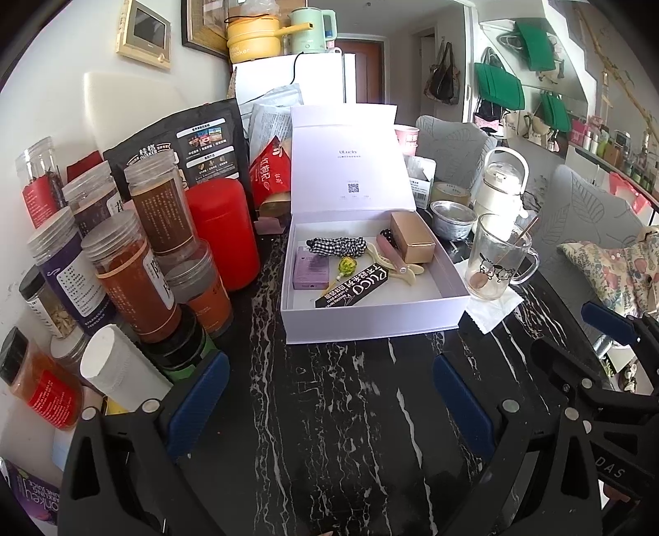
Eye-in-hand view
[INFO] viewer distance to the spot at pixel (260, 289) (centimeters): 37
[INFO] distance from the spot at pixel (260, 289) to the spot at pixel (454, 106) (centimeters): 224
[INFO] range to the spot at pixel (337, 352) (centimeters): 29
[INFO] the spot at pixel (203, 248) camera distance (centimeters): 26
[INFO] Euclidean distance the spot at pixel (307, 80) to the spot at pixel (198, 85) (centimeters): 44
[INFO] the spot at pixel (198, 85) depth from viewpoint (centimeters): 58
